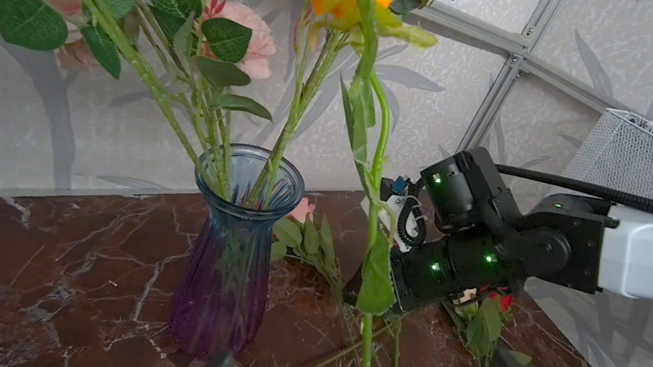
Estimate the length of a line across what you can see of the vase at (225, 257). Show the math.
Physical span ≈ 22.9 cm
Edges: (193, 355), (261, 148)
Apparent span = √((261 - 193)² + (355 - 148)²) = 218 px
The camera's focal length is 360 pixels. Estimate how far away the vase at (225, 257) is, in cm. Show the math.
Depth = focal length × physical span / apparent span = 360 × 22.9 / 218 = 37.8 cm
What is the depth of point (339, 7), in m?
0.183
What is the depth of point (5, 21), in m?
0.162
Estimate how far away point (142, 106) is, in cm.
52.5
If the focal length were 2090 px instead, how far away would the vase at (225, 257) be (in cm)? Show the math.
Depth = focal length × physical span / apparent span = 2090 × 22.9 / 218 = 219.5 cm
